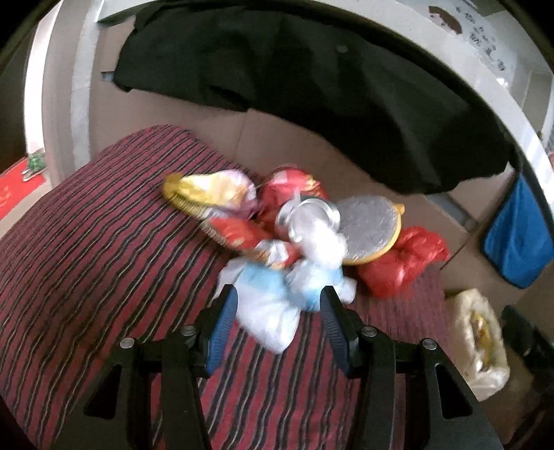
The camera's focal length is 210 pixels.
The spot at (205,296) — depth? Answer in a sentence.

It's 15.7 cm away.

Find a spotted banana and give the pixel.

I don't see the spotted banana anywhere in the frame.

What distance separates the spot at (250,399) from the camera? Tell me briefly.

About 10.9 cm from the camera.

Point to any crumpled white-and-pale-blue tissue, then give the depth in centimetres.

(277,305), 15.0 cm

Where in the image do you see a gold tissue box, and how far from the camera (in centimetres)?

This image doesn't seem to have a gold tissue box in it.

